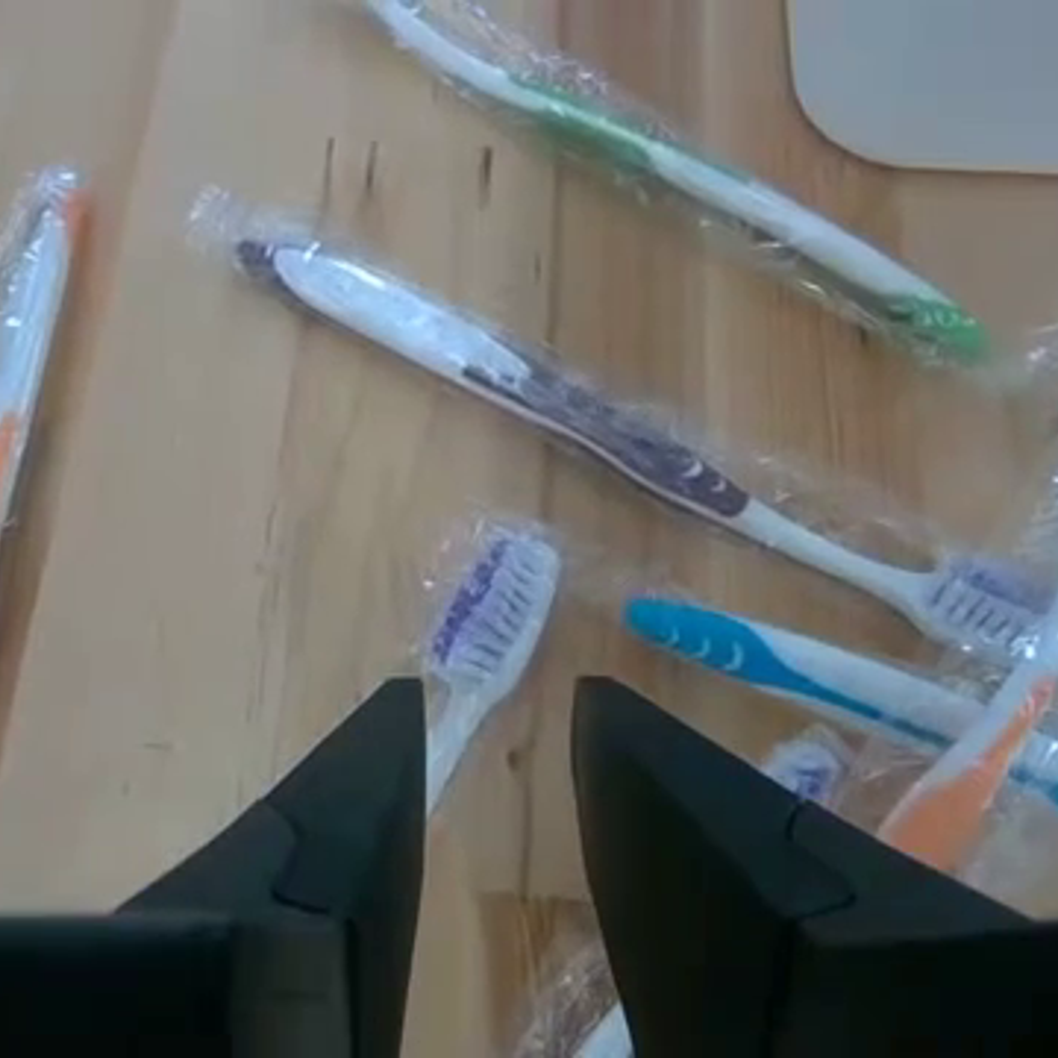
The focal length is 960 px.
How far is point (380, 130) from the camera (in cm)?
22.3
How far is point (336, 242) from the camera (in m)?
0.212
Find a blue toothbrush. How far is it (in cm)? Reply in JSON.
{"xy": [868, 695], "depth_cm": 16.7}
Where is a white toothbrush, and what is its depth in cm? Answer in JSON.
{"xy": [965, 601], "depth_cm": 17.9}
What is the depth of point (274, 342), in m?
0.204
